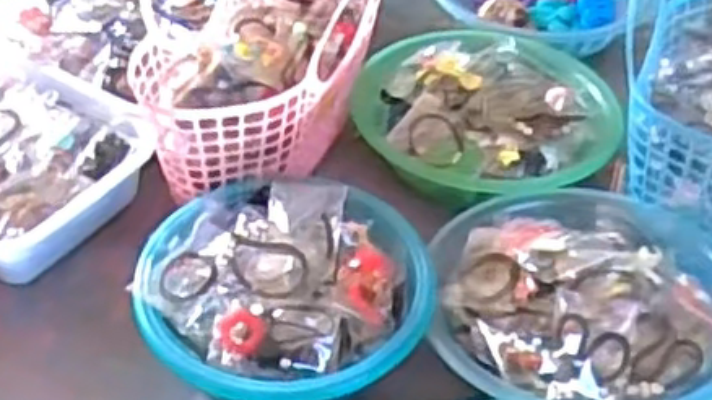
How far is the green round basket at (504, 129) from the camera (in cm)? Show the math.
Edge pixels: (359, 136), (609, 88)
Real span: about 23.7 cm
Apparent span = sqrt((609 - 359)^2 + (136 - 88)^2) = 255 px
Focal length: about 1010 px
Distance from the camera = focal length * real span / apparent span = 1010 * 23.7 / 255 = 93.9 cm
